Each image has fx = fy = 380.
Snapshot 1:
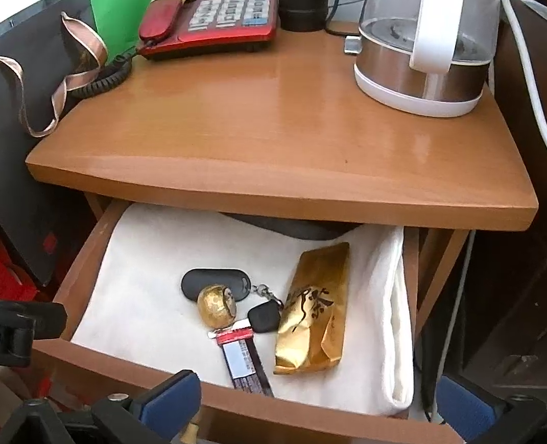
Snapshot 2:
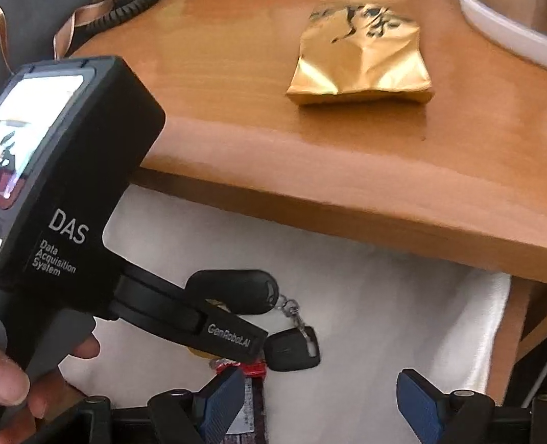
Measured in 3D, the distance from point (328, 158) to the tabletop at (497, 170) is 6.1 cm.
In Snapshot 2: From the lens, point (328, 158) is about 13.6 cm away.
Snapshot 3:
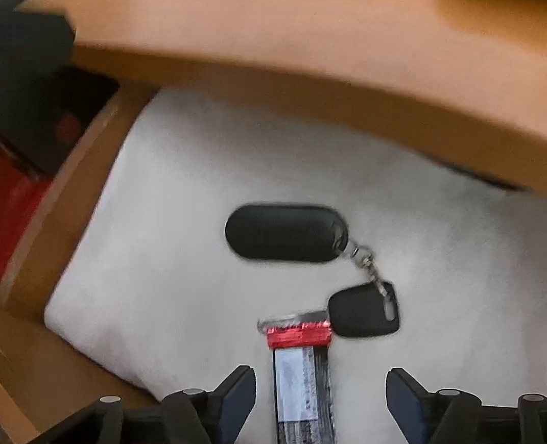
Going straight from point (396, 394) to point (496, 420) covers 3.7 cm.
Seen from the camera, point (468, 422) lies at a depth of 6.7 cm.
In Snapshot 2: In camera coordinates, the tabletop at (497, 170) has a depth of 11.6 cm.
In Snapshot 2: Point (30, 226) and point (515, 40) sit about 22.6 cm from each other.
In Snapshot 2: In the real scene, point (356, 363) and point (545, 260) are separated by 14.3 cm, point to point.
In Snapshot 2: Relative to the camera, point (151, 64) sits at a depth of 21.2 cm.
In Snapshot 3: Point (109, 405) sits 8.1 cm from the camera.
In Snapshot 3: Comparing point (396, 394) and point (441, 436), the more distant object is point (396, 394).
